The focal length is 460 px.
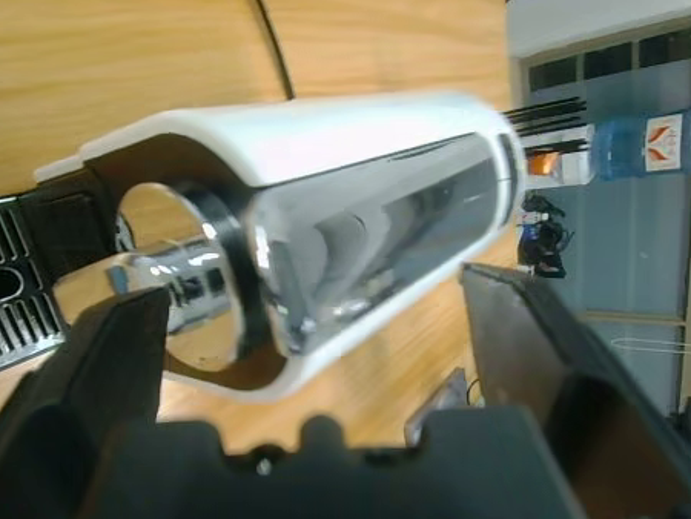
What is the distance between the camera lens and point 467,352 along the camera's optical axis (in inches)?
30.82

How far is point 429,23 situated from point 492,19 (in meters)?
0.232

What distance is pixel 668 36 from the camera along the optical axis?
2291 mm

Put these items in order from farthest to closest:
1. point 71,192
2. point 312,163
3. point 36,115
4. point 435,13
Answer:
1. point 435,13
2. point 36,115
3. point 71,192
4. point 312,163

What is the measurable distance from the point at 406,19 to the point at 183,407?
51.3 cm

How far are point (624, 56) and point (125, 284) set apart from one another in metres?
2.821

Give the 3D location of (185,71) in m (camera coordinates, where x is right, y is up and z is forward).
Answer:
(-0.117, 0.136, 0.340)

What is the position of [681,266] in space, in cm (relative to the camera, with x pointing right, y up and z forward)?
(157.0, -4.1, 229.5)

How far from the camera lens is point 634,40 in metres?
2.366

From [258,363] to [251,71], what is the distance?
31.0cm

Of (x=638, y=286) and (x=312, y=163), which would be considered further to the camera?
(x=638, y=286)

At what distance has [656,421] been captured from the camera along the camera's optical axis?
2.73 inches

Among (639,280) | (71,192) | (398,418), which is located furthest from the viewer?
(639,280)

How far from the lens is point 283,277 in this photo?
0.144 metres

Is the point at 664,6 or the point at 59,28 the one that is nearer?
the point at 59,28

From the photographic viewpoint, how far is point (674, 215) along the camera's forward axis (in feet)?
7.529

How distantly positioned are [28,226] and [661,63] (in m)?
2.775

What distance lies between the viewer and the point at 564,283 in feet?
8.389

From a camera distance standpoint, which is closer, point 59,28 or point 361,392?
point 59,28

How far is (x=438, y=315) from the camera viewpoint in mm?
692

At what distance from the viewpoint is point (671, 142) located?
2.148 metres

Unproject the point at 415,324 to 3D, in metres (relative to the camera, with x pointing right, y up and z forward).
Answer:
(0.096, -0.090, 0.633)

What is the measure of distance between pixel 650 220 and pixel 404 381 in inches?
87.84
